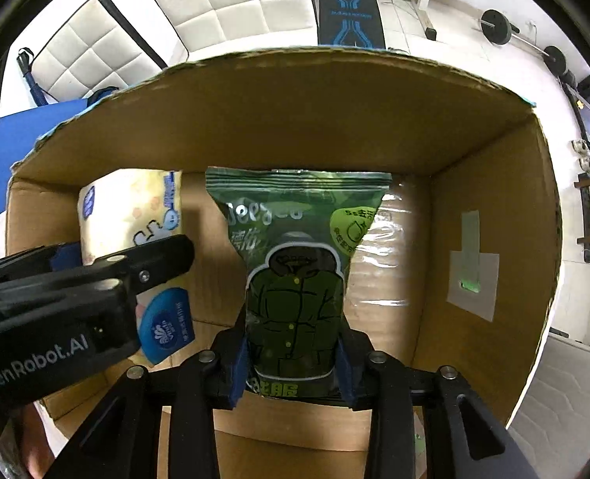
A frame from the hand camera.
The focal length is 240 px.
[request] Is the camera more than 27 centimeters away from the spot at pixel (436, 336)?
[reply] No.
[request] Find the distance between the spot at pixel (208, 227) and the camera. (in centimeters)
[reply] Close to 17.4 centimeters.
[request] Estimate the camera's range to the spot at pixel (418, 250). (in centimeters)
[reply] About 15.3 centimeters.
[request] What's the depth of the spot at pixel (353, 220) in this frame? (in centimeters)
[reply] About 8.1 centimeters.
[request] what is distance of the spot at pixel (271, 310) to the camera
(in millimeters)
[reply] Close to 83 millimeters.
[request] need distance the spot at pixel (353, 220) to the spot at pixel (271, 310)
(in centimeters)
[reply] Close to 4.3 centimeters.
